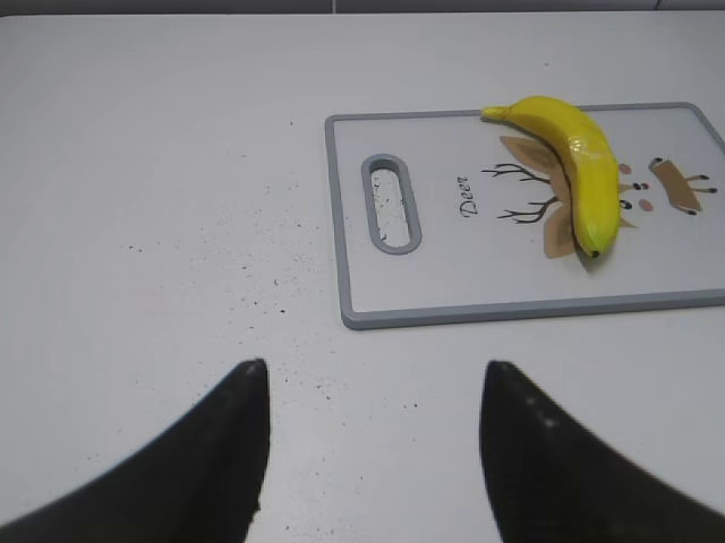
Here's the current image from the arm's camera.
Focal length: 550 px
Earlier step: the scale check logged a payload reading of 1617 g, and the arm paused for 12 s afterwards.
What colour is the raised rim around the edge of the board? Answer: Grey
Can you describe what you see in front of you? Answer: A banana lies across a white cutting board with a grey rim and a printed deer design, on a pale speckled surface, with two dark, blurry gripper fingers at the bottom of the view.
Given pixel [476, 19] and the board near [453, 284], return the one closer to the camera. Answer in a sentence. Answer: Weighing pixel [476, 19] against the board near [453, 284] for camera distance, the nearer is the board near [453, 284].
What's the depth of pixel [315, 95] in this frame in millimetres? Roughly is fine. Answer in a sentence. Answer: The camera is separated from pixel [315, 95] by 551 millimeters.
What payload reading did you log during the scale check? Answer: 1617 g
